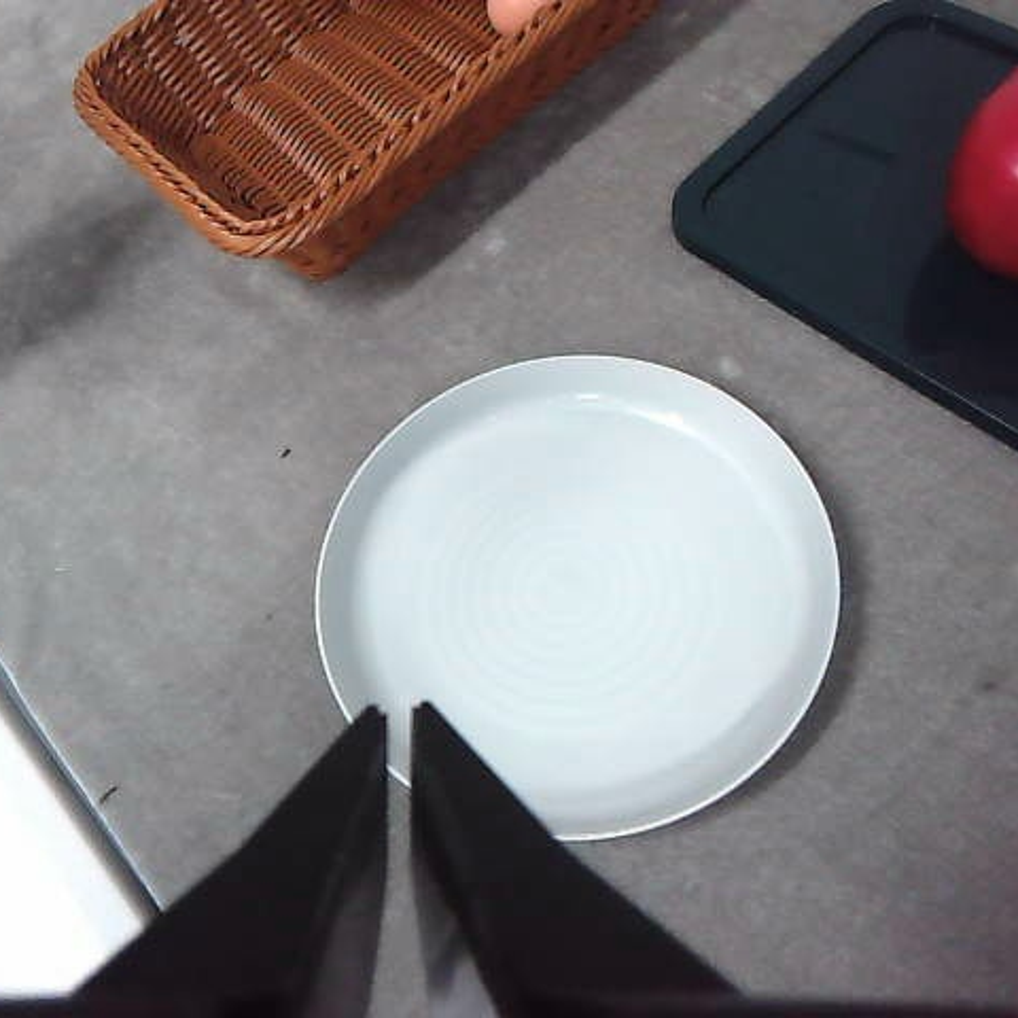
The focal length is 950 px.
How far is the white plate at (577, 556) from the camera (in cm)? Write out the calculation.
Actual size ≈ 18.4 cm
Edges: (340, 503), (819, 675)
Size in the image = √((819 − 340)² + (675 − 503)²) = 509 px
Depth = focal length × actual size ÷ size in the image = 950 × 18.4 ÷ 509 = 34.3 cm
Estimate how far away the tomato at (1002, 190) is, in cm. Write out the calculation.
Actual size ≈ 6.5 cm
Edges: (1002, 83), (1002, 274)
Size in the image = 274 − 83 = 191 px
Depth = focal length × actual size ÷ size in the image = 950 × 6.5 ÷ 191 = 32.3 cm
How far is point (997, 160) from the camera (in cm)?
32.3
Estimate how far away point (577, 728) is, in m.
0.33
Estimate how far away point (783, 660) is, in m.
0.32
